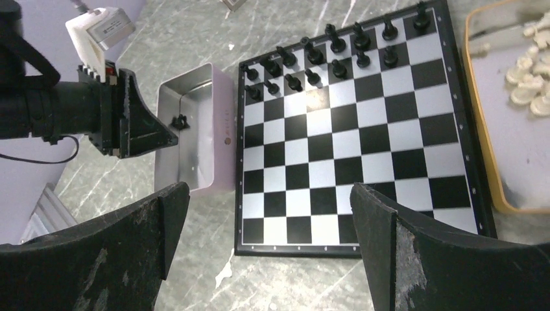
the pawn at pixel <314, 78> distance (gripper tips) ... 24.4 cm.
the tan tray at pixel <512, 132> distance (gripper tips) ... 26.1 cm.
